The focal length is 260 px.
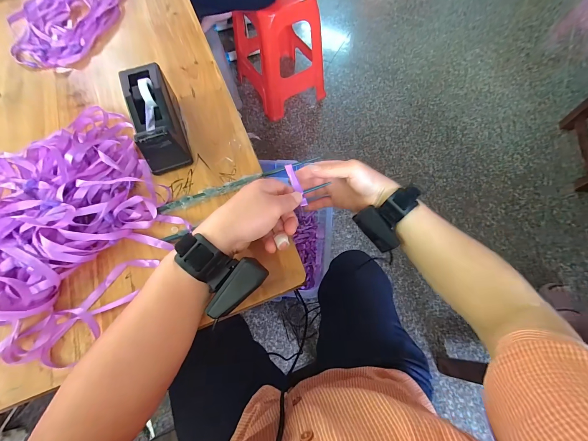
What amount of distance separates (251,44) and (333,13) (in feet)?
2.762

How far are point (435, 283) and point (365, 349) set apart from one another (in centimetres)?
23.2

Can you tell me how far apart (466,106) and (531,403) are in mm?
1664

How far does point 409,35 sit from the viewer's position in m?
1.743

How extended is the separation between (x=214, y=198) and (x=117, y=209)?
125mm

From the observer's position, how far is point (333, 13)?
6.033 ft

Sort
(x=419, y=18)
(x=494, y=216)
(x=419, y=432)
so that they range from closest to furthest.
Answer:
(x=419, y=432), (x=494, y=216), (x=419, y=18)

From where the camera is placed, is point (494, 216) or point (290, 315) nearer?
point (290, 315)

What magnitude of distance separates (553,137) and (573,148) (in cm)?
10.9

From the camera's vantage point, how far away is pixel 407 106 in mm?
1444

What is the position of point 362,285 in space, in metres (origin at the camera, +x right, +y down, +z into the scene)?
(0.161, 0.152, 0.613)

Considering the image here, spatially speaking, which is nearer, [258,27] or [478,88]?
[258,27]

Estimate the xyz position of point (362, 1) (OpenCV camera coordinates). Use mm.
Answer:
(493, -1573, 1883)

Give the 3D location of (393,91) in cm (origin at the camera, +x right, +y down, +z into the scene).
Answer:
(56.6, -73.5, 149.0)

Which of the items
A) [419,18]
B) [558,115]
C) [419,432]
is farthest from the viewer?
[419,18]

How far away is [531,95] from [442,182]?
89.1 cm

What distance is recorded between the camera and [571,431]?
0.586 ft

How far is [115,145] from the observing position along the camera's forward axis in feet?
1.302

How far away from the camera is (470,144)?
133.7 centimetres

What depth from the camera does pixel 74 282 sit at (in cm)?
32.7

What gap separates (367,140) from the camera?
1353 mm

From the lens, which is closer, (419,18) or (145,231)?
(145,231)

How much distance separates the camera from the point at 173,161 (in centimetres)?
37.3
